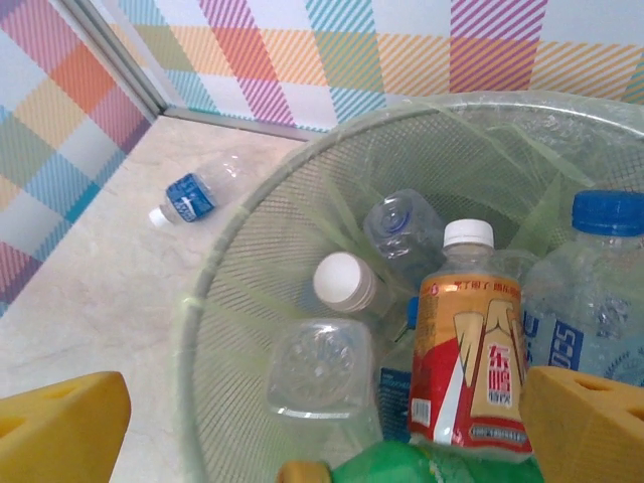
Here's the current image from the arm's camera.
Query: Which edge should a side-to-side scan start from, right or left, if the red-labelled bottle at (x=468, y=352) is meant to come ahead of the white cap at (x=342, y=285)? Answer in JSON.
Result: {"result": "right"}
Query: An arrow drawn on the photo from the white cap at (x=342, y=285) to the red-labelled bottle at (x=468, y=352) points which way horizontally, right or left? Answer in JSON.
Result: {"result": "right"}
